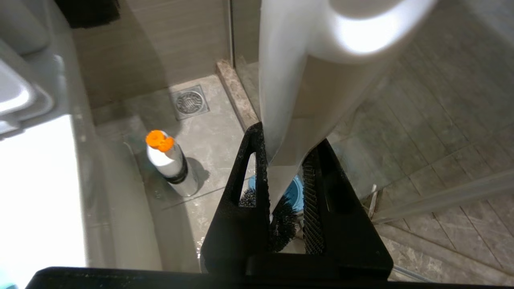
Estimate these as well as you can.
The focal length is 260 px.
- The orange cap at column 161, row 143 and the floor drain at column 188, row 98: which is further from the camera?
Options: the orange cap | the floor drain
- the floor drain
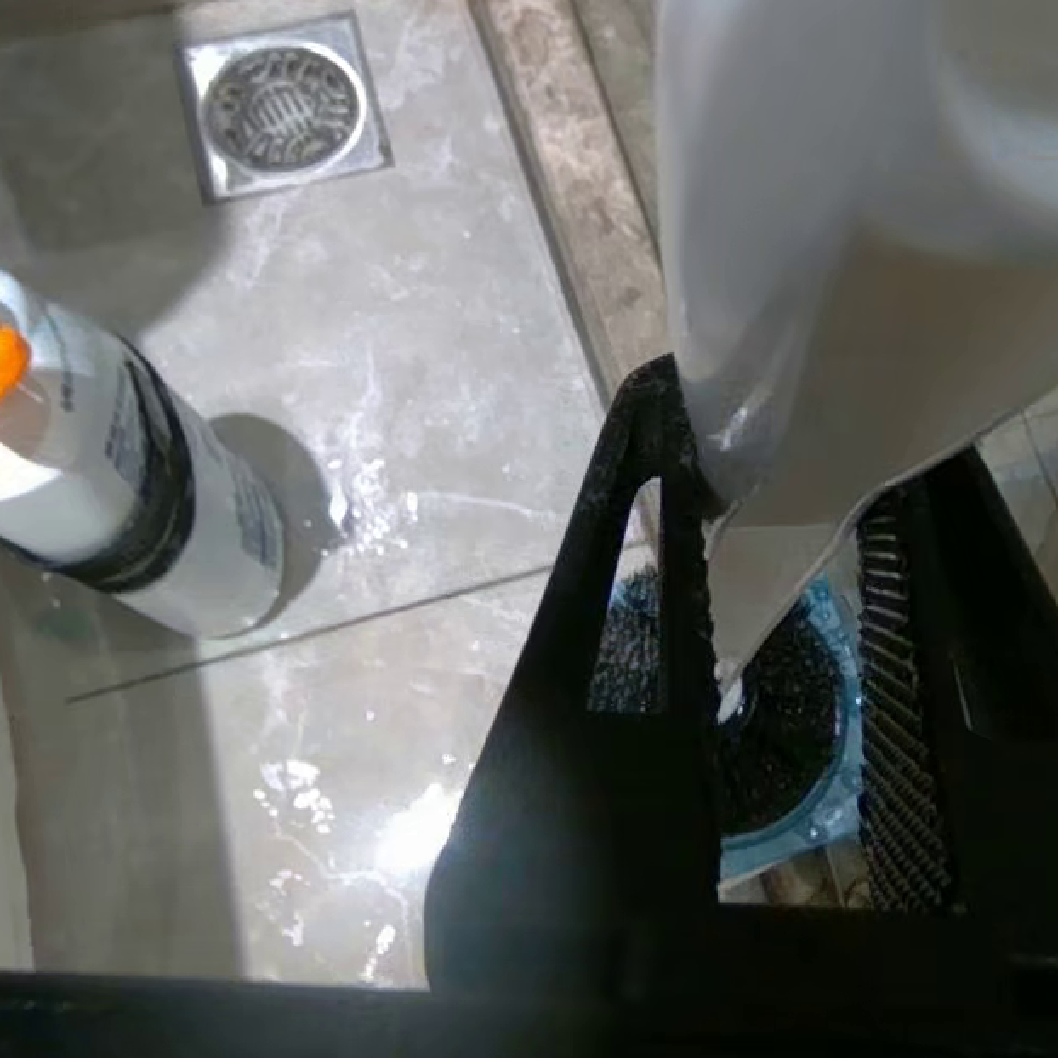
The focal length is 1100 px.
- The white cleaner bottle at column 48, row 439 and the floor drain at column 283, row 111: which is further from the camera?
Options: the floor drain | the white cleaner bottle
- the floor drain
